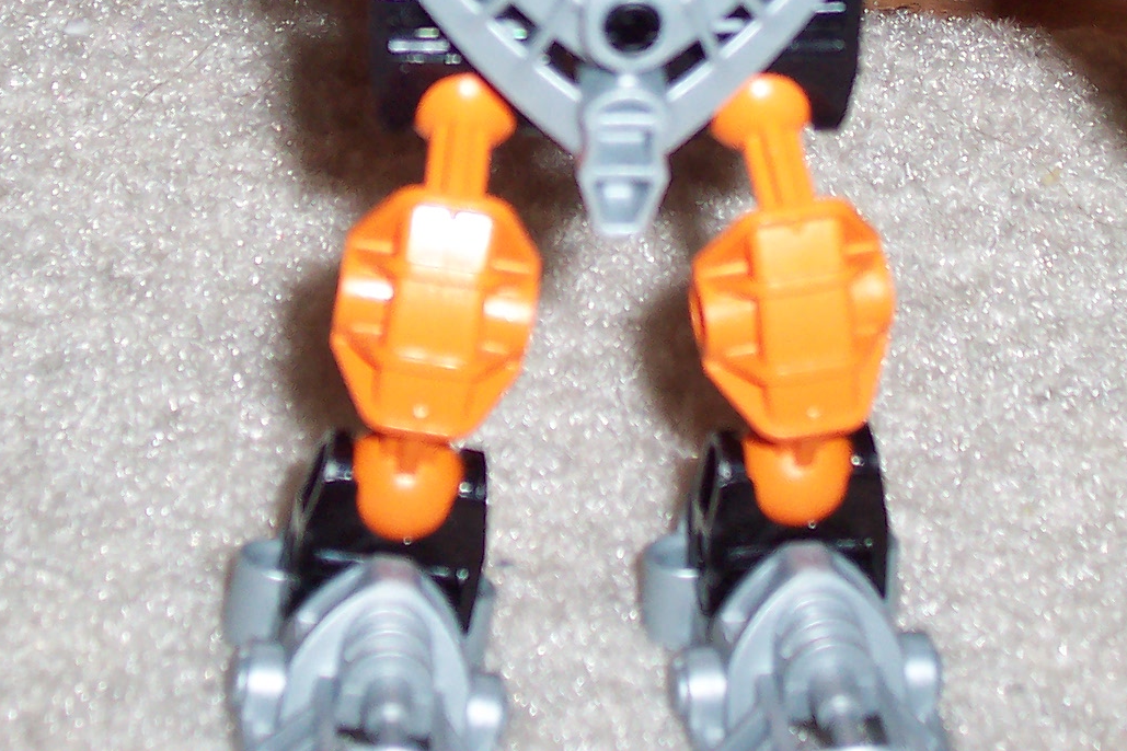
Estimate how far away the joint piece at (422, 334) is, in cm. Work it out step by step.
Endpoints: (472, 74), (393, 539)
Real size ≈ 4.6 cm
Apparent size = √((472 − 393)² + (539 − 74)²) = 472 px
Focal length ≈ 3660 px
Distance = focal length × real size / apparent size = 3660 × 4.6 / 472 = 35.7 cm
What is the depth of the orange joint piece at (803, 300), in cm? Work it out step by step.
Endpoints: (730, 99), (843, 495)
Real size ≈ 4.0 cm
Apparent size = √((843 − 730)² + (495 − 99)²) = 412 px
Distance = focal length × real size / apparent size = 3660 × 4.0 / 412 = 35.5 cm
